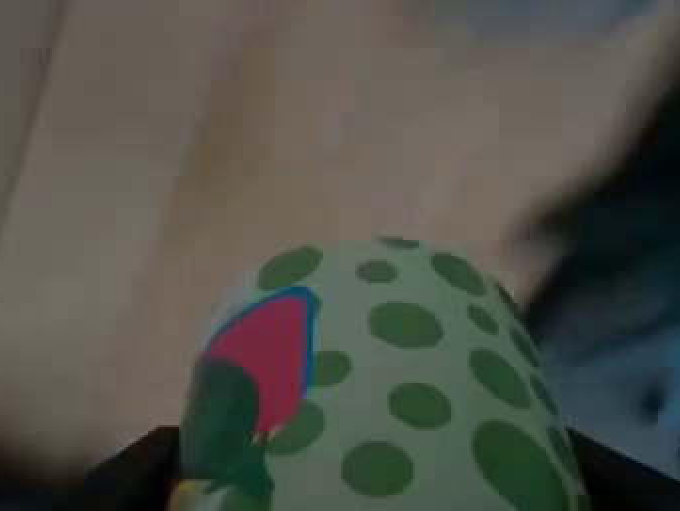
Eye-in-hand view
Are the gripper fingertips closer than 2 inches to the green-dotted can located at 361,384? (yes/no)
yes
